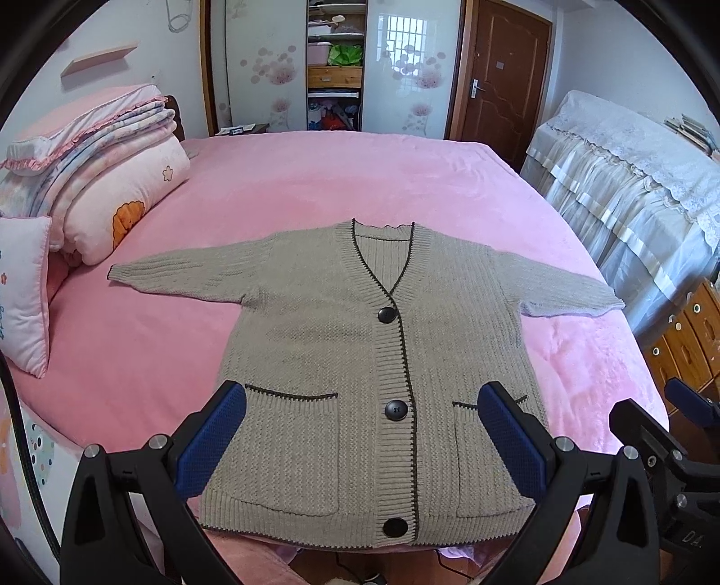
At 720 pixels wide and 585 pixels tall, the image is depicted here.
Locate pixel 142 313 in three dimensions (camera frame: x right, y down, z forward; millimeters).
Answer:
(-452, 18, 451)

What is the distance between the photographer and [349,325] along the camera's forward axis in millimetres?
447

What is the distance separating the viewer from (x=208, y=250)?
22.96 inches

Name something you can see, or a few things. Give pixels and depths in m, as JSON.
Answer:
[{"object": "grey knitted cardigan", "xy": [360, 369], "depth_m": 0.397}, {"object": "pink bed", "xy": [342, 180], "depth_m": 0.870}]

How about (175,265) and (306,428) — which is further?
(175,265)

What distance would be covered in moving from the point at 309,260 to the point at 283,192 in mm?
381

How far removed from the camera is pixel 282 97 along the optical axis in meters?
1.756

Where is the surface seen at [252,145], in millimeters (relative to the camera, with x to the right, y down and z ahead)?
(-578, -870, 1249)

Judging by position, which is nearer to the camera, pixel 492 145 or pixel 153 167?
pixel 153 167

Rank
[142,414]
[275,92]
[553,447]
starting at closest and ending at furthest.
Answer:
[553,447]
[142,414]
[275,92]

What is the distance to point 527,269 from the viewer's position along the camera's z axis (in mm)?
563

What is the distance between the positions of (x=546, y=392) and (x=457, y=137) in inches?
98.64

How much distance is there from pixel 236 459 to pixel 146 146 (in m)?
1.022

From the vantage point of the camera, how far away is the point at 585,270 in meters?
0.593

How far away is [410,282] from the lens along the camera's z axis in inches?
20.56

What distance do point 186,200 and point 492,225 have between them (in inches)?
39.39

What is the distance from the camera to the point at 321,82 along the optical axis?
67.53 inches

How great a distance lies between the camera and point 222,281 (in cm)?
52.6
